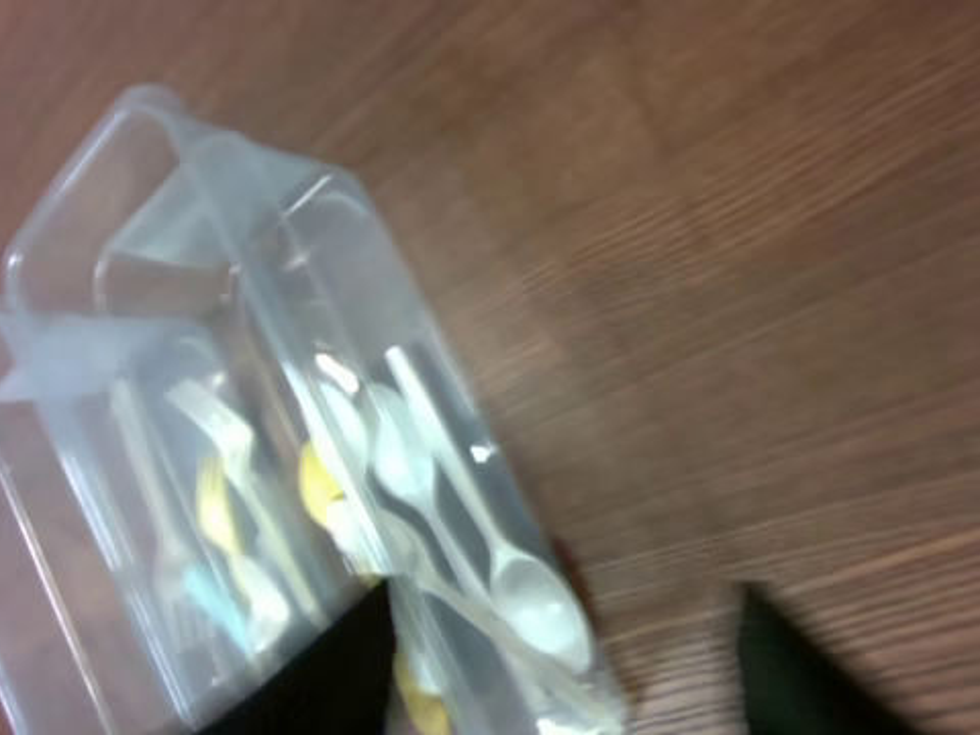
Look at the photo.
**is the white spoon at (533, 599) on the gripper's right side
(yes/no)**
no

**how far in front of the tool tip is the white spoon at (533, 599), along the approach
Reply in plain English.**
Looks like 5.8 inches.

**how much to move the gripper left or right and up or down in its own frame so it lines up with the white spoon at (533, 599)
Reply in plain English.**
The gripper should go 0.6 inches left and 5.5 inches down.

